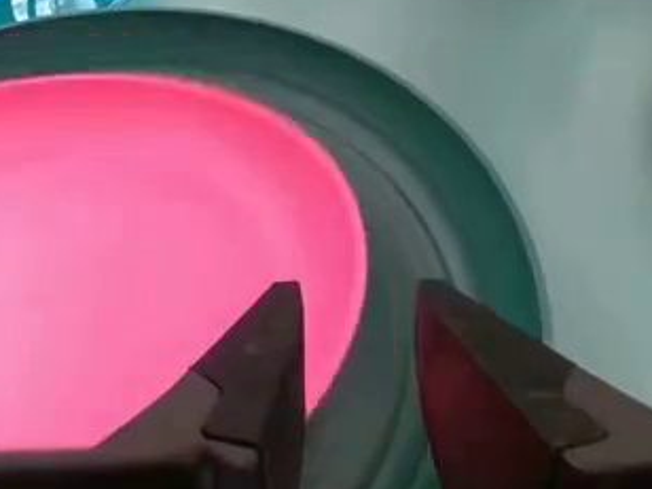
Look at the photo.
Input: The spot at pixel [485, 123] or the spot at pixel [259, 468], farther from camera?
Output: the spot at pixel [485, 123]
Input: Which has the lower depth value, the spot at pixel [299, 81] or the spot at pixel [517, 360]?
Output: the spot at pixel [517, 360]
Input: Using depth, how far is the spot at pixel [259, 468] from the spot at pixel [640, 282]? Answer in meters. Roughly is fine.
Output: about 0.22 meters
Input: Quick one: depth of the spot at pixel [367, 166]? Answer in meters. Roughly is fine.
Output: about 0.26 meters
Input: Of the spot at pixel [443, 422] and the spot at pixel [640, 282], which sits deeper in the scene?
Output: the spot at pixel [640, 282]
